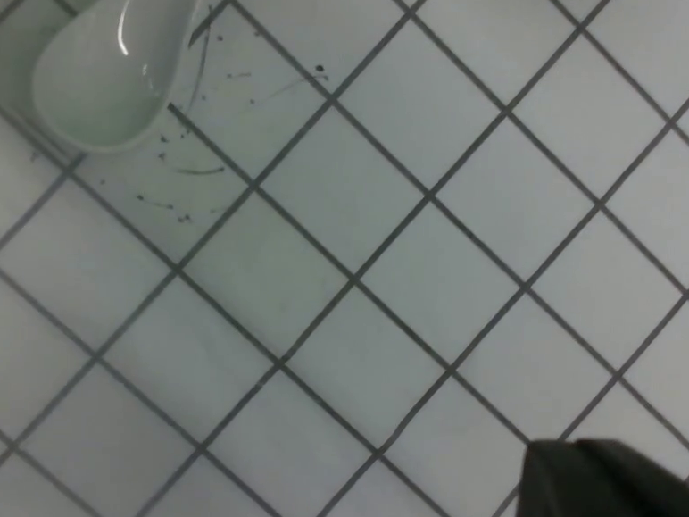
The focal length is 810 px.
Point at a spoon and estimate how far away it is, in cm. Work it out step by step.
Location: (106, 69)
Endpoints: (66, 26), (180, 62)
Size in the image = √((180 - 66)² + (62 - 26)²) = 120 px
Real size ≈ 3.6 cm
Depth = focal length · real size / size in the image = 810 · 3.6 / 120 = 24.3 cm
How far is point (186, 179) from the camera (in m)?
0.27
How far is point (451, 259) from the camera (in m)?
0.29
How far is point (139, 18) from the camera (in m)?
0.26
